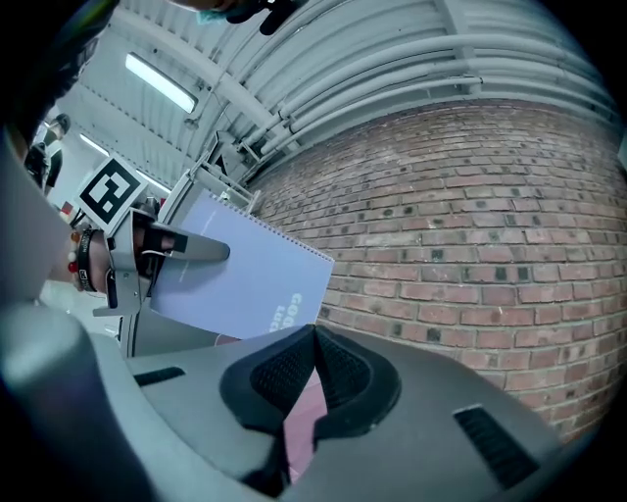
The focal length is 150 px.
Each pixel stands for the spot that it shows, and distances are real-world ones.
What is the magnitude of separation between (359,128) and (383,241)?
1050 millimetres

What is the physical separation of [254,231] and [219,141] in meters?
2.13

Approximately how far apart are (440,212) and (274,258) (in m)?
0.55

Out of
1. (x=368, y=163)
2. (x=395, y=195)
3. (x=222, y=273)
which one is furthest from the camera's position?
(x=368, y=163)

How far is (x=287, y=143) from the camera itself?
4.213ft

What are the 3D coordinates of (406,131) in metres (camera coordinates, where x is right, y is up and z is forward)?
(0.548, 0.705, 0.658)

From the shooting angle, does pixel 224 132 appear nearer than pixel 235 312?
No

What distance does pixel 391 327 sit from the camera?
1.241 feet

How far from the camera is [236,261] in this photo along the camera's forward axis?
191 millimetres

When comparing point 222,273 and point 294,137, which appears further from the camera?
point 294,137

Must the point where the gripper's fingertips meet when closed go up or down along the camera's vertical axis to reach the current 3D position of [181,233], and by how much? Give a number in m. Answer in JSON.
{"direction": "up", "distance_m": 0.070}

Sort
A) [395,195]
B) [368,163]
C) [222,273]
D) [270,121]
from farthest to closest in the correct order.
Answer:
[270,121], [368,163], [395,195], [222,273]

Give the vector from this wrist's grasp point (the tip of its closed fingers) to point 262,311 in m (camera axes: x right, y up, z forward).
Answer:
(-0.069, -0.037, 0.094)

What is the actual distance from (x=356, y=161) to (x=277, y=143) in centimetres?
95.9

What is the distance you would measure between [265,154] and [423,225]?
5.552 feet

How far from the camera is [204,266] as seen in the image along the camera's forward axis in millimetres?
164

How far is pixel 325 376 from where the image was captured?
0.09 m

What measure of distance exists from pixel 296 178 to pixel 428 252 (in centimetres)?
108.8

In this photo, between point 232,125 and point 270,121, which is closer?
point 270,121

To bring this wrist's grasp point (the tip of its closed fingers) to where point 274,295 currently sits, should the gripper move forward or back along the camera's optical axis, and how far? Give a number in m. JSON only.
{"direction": "forward", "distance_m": 0.108}

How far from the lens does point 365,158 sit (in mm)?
757

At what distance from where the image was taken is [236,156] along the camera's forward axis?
63.39 inches

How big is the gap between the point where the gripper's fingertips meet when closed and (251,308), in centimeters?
12.3

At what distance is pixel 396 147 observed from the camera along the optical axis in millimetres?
654

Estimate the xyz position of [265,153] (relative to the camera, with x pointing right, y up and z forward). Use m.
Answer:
(-0.546, 1.069, 1.427)

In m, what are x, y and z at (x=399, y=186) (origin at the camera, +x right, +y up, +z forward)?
(0.364, 0.270, 0.556)

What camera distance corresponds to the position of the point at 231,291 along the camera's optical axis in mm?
182
